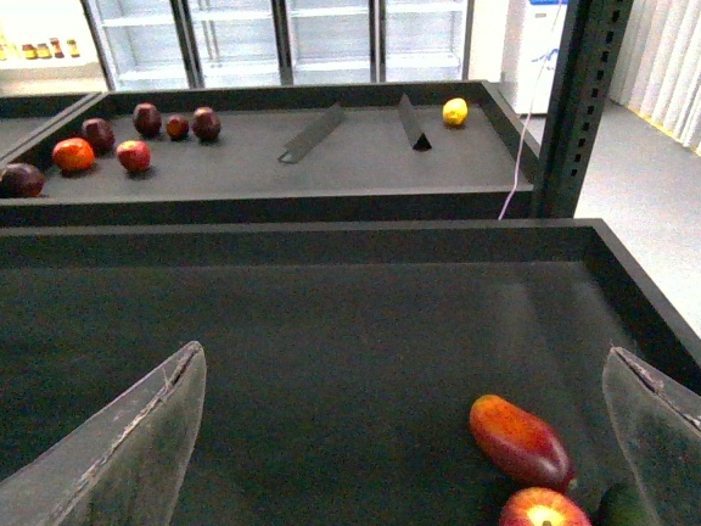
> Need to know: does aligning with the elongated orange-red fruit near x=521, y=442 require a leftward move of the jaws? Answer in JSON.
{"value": false}
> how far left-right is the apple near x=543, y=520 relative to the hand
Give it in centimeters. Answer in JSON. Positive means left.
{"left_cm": -14.0}
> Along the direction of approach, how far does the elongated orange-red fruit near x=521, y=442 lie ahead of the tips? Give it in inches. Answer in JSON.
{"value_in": 9.5}
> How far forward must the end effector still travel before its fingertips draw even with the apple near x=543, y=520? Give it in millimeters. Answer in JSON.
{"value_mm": 158}
